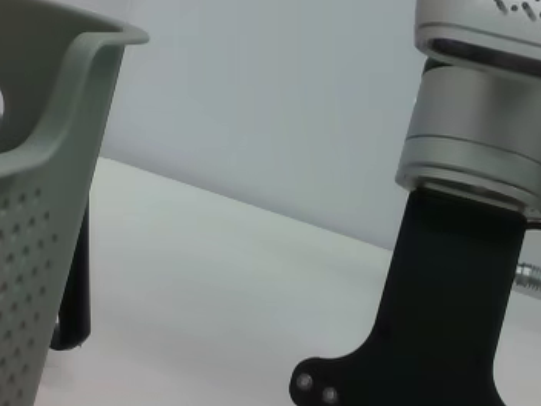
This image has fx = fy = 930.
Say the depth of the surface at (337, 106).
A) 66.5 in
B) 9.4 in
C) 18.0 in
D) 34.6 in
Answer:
D)
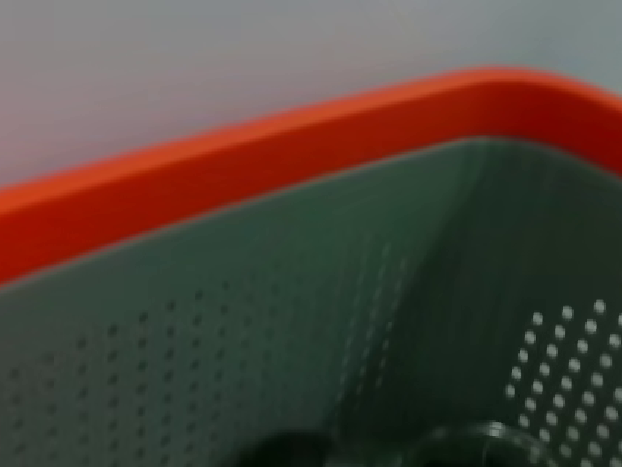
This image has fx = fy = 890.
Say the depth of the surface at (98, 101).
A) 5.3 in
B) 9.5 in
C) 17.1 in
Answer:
B)
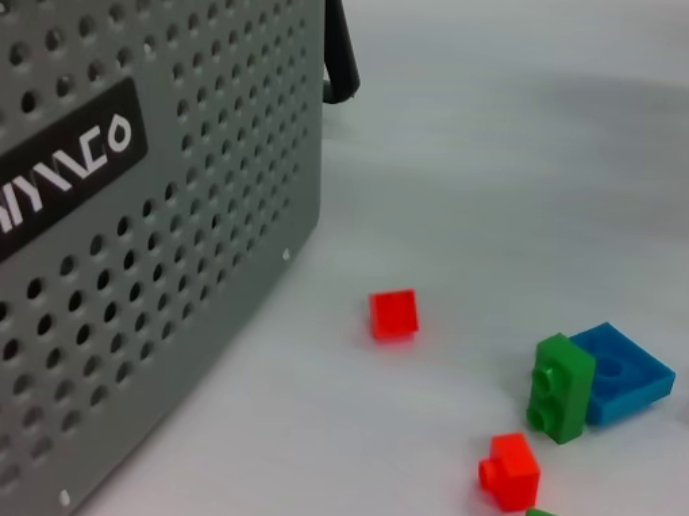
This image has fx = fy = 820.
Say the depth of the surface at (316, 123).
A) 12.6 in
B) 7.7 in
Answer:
A)
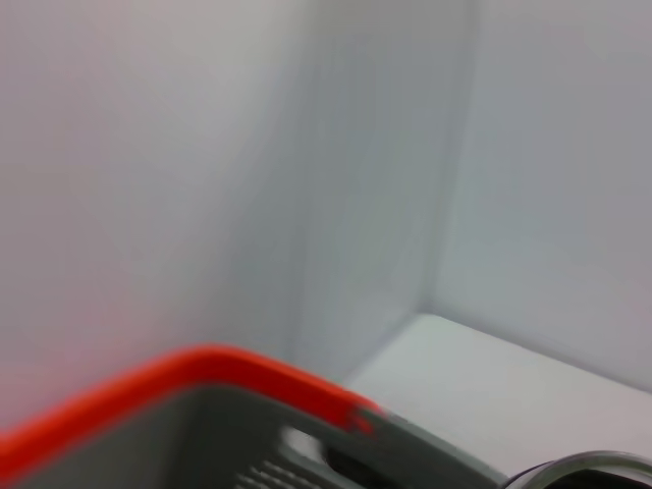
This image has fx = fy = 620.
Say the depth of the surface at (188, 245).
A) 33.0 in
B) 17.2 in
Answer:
B)
